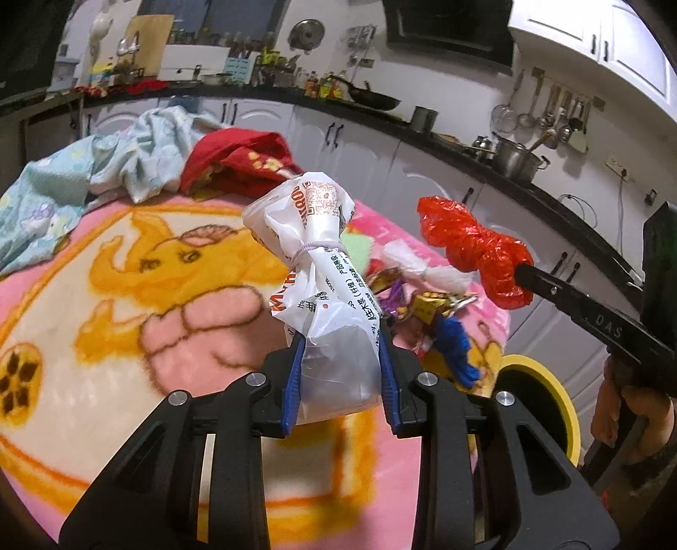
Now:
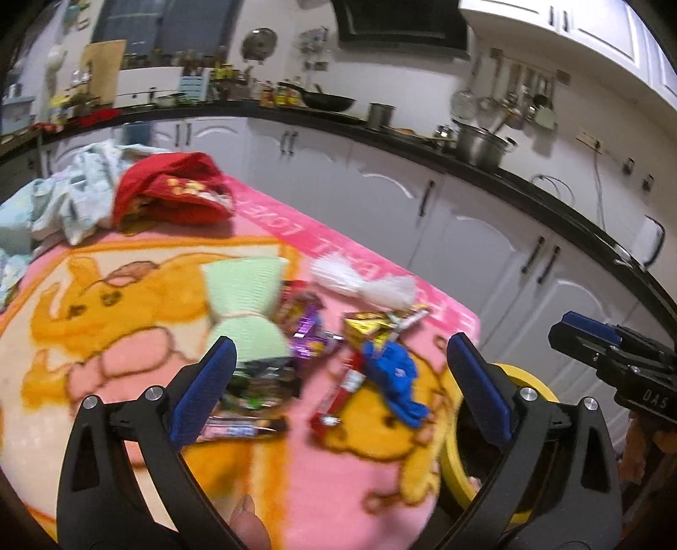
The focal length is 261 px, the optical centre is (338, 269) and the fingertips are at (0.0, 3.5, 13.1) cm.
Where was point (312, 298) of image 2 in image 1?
[394, 273]
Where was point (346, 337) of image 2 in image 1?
[415, 310]
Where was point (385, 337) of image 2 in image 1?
[447, 313]
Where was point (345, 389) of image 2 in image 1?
[422, 349]
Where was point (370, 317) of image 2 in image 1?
[433, 296]
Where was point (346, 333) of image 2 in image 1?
[415, 307]
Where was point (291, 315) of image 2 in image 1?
[374, 285]
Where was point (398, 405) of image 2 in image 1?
[458, 368]
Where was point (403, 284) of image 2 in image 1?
[459, 272]
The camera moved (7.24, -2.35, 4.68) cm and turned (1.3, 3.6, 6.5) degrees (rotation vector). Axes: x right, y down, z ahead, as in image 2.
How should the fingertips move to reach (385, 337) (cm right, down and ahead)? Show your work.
Match in image 1: (447, 313)
Lens distortion: too large to triangulate
Estimated depth ≈ 25.9 cm
Right of the camera ≈ 4.8 cm
Down from the camera ≈ 7.1 cm
From the fingertips = (right, down, depth) - fingertips = (4.8, 7.1, 25.9) - (0.0, 3.5, 13.1) = (4.8, 3.6, 12.8) cm
Is that point where the fingertips would close? no
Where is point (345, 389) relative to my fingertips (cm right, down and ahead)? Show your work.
Match in image 1: (422, 349)
Lens distortion: too large to triangulate
Estimated depth ≈ 19.9 cm
Right of the camera ≈ 0.6 cm
Down from the camera ≈ 10.0 cm
From the fingertips = (right, down, depth) - fingertips = (0.6, 10.0, 19.9) - (0.0, 3.5, 13.1) = (0.6, 6.5, 6.8) cm
Is that point where the fingertips would close? no
